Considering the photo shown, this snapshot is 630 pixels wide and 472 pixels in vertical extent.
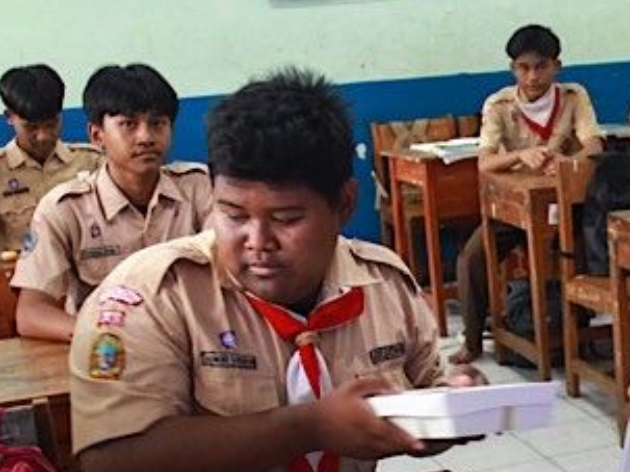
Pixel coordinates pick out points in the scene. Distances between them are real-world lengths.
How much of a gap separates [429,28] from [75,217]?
147 inches

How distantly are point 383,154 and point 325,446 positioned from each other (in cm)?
411

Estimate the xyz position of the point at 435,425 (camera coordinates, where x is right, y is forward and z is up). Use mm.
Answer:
(133, 1244, -217)

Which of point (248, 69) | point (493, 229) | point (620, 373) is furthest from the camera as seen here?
point (248, 69)

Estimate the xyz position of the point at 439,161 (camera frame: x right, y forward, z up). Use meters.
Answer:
(0.52, 4.74, 0.32)

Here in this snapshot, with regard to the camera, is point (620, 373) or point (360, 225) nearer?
point (620, 373)

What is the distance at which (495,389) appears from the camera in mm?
1227

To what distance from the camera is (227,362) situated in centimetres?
148

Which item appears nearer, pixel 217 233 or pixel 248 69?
pixel 217 233

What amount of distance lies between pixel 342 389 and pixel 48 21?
4485mm

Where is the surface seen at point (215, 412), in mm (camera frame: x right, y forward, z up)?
(-140, 1467, -246)

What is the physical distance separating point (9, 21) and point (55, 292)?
313 centimetres

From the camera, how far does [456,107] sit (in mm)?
6221

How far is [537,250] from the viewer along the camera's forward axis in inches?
161

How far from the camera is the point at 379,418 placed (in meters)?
1.33

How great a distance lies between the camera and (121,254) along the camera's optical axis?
2.77 metres

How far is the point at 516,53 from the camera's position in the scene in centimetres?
511

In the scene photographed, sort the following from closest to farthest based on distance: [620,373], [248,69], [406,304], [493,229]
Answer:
[406,304] < [620,373] < [493,229] < [248,69]

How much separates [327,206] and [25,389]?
3.10ft

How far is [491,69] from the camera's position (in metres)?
6.26

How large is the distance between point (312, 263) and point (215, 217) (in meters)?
0.16

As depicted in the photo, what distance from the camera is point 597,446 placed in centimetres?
360

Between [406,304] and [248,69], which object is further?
[248,69]
